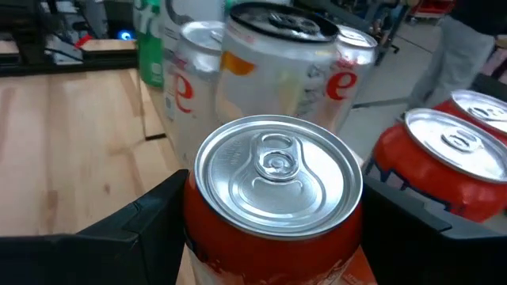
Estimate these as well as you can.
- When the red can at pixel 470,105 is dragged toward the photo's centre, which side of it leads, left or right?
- Left.
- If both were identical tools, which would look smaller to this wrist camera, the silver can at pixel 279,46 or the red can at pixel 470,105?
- The red can.
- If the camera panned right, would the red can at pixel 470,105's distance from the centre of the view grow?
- No.
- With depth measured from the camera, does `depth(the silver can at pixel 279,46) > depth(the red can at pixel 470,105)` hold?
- No.
